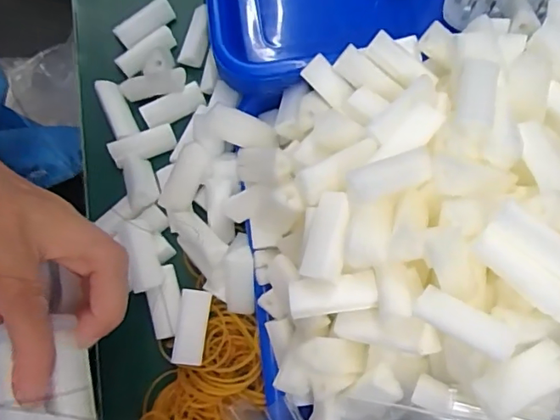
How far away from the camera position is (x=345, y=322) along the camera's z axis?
0.27 m

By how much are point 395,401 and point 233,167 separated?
0.17 m

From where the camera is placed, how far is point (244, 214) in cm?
32.7

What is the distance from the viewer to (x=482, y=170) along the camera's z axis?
26.1 cm

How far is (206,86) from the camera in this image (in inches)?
14.81

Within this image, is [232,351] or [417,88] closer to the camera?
[417,88]

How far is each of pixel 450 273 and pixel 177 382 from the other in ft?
0.61

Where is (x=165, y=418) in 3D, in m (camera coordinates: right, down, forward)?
(-0.071, 0.130, 0.324)

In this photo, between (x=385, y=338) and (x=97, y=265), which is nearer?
(x=97, y=265)

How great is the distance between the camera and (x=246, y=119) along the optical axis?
0.32 metres

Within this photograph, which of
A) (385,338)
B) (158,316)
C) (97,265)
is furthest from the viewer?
(158,316)

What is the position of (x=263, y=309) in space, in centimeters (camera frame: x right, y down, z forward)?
(-1.0, 6.0, 31.2)

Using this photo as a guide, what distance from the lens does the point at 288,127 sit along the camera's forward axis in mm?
313

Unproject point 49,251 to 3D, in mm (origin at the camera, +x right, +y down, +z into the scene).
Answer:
(-104, 19, 235)

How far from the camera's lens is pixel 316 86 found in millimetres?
315

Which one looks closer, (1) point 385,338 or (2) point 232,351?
(1) point 385,338

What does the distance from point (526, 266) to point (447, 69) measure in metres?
0.13

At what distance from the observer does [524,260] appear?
235mm

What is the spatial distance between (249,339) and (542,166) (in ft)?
0.66

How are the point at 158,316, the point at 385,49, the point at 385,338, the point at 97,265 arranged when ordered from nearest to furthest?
1. the point at 97,265
2. the point at 385,338
3. the point at 385,49
4. the point at 158,316

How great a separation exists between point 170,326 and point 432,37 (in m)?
0.24

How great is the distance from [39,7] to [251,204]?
104.8 centimetres

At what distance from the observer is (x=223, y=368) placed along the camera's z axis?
333 mm
